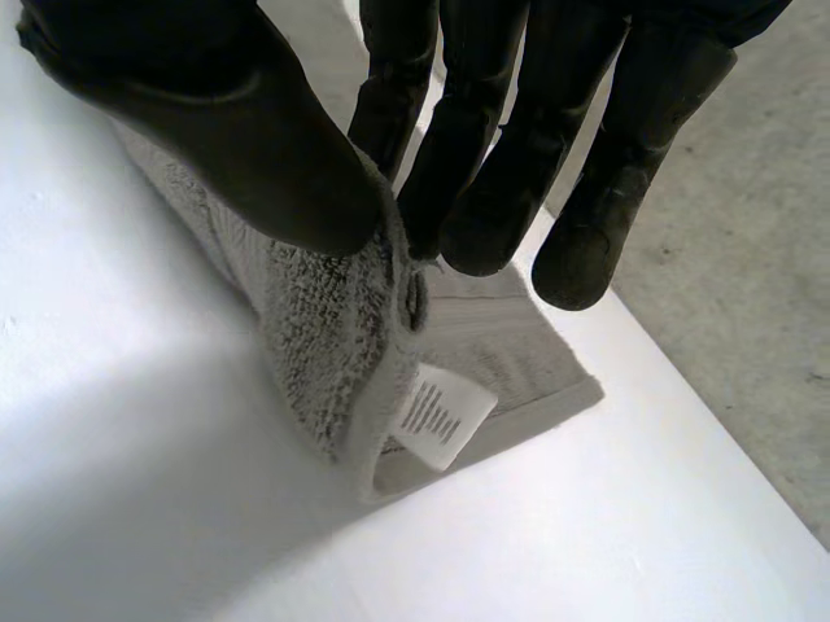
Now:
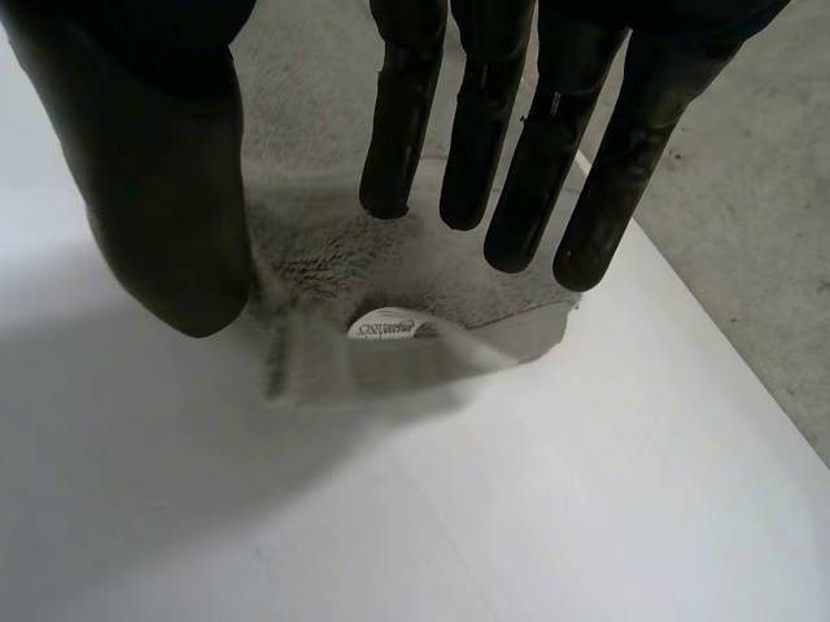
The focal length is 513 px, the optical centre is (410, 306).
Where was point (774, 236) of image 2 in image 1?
[761, 328]
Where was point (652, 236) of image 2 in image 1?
[645, 325]
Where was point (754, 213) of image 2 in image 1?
[740, 306]
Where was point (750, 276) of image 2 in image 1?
[741, 366]
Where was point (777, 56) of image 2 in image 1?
[750, 164]
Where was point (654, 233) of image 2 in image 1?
[647, 323]
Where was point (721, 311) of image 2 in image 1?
[716, 398]
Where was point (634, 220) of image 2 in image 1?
[628, 310]
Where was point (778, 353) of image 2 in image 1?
[774, 441]
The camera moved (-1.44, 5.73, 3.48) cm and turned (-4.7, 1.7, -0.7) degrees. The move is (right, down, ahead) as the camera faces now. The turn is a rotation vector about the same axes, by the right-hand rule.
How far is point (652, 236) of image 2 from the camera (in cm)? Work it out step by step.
Match in image 1: (645, 325)
Lens distortion: small
Corrected for the turn = (645, 325) rotated by (4.7, -1.7, 0.7) degrees = (627, 286)
Shift in y = 286 - 236 = 50 px
Pixels from centre = 286 - 306 = -20 px
Depth = (focal length * move down - pixels from centre * move ahead) / shift = (513 * 5.73 - (-20) * 3.48) / 50 = (2939.49 - (-69.6)) / 50 = 3009.09 / 50 = 60.2 cm
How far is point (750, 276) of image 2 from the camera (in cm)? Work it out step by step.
Match in image 1: (741, 366)
Lens distortion: small
Corrected for the turn = (741, 366) rotated by (4.7, -1.7, 0.7) degrees = (717, 327)
Shift in y = 327 - 276 = 51 px
Pixels from centre = 327 - 306 = 21 px
Depth = (focal length * move down - pixels from centre * move ahead) / shift = (513 * 5.73 - 21 * 3.48) / 51 = (2939.49 - 73.08) / 51 = 2866.41 / 51 = 56.2 cm
